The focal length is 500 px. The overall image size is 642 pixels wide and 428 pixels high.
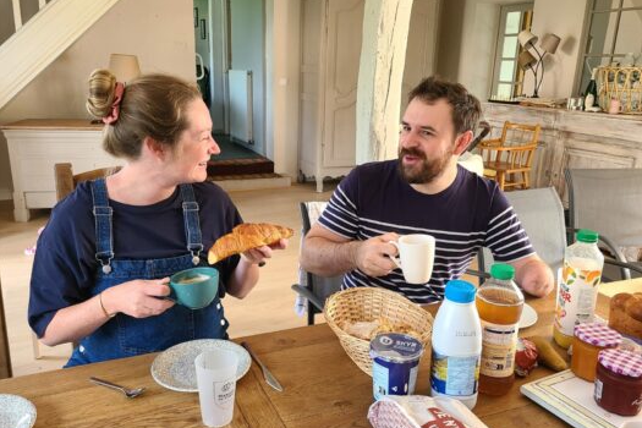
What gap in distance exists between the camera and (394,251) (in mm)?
1237

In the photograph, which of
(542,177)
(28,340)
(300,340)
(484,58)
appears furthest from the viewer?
(484,58)

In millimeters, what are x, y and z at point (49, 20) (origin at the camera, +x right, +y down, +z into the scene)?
(-2189, -1563, 4017)

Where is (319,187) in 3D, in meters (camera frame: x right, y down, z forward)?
(-0.02, -0.30, 5.81)

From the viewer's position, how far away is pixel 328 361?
1.09m

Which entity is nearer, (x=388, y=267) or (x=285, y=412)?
(x=285, y=412)

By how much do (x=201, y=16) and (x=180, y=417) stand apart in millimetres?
9305

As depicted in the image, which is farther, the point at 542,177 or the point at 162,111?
the point at 542,177

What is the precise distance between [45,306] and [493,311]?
0.98 meters

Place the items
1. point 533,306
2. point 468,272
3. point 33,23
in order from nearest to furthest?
point 533,306 → point 468,272 → point 33,23

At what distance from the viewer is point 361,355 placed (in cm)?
101

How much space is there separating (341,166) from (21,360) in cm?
408

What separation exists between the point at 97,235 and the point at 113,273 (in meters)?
0.10

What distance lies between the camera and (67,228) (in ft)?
3.87

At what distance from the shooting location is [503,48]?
19.1ft

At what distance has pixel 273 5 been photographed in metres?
5.66

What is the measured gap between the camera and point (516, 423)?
911 millimetres

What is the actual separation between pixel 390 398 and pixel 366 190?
0.89 meters

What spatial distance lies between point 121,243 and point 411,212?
2.86 ft

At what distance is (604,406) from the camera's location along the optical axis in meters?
0.93

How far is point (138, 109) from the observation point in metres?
1.20

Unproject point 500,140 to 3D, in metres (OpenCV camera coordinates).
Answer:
(1.62, -0.67, 4.62)

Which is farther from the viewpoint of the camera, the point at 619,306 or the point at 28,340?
the point at 28,340
